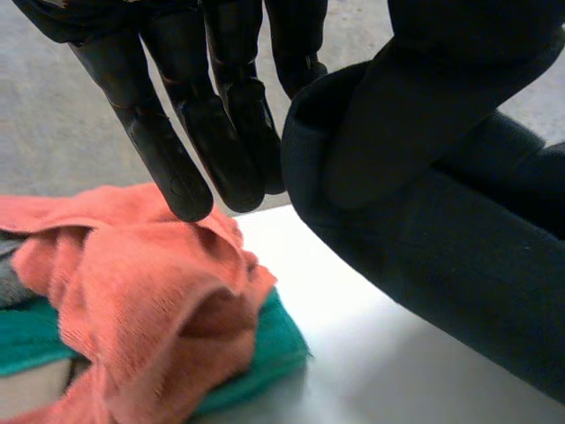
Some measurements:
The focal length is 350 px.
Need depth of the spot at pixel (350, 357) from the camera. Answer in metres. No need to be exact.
roughly 0.26 m
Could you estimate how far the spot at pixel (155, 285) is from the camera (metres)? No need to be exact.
roughly 0.18 m
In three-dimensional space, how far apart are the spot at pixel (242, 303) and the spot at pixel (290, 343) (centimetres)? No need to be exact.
roughly 6 cm
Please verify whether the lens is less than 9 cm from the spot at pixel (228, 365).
no
